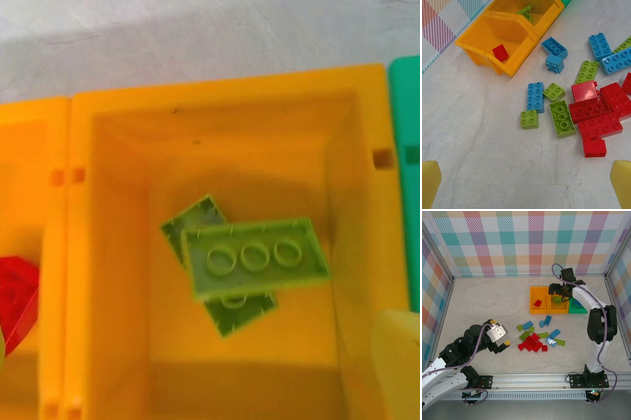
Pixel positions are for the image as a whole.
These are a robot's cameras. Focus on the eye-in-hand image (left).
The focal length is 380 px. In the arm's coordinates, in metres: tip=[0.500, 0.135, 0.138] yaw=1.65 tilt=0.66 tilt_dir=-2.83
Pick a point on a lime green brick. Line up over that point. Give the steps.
Lime green brick: pixel (253, 258)
Spot straight below the gripper: (214, 300)
Gap right in the picture ≈ 0.017 m
Gap up in the picture ≈ 0.017 m
Picture right, in the arm's axes = (cos(yaw), sin(yaw)) = (cos(1.65), sin(1.65)) = (-0.079, 0.997)
Picture up, in the arm's axes = (-sin(yaw), cos(yaw)) = (-0.997, -0.079)
Move = gap right × picture right + gap up × picture up = 0.017 × (-0.079, 0.997) + 0.017 × (-0.997, -0.079) = (-0.018, 0.016) m
New position = tip + move = (0.500, 0.135) + (-0.018, 0.016) = (0.482, 0.151) m
Length of the move = √((-0.018)² + 0.016²) = 0.024 m
Already lined up (within 0.02 m)? 0.024 ≥ 0.02, so no
